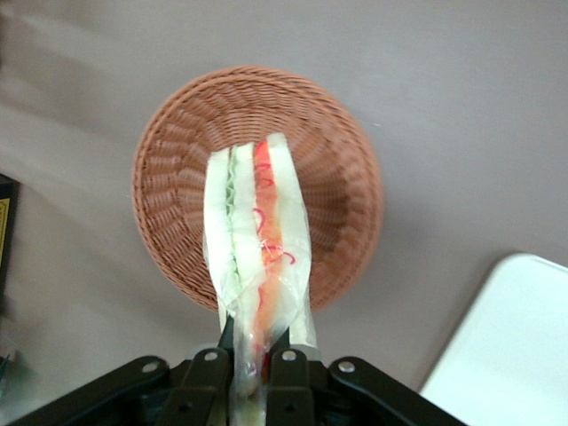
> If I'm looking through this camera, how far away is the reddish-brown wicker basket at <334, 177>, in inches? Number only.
15.9
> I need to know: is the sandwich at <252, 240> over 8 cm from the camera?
Yes.
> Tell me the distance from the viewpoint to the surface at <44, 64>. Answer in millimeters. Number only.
455
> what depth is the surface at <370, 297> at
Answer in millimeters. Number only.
444
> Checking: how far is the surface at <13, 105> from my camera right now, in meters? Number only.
0.479
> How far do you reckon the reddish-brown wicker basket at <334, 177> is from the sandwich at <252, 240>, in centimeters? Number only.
26.0
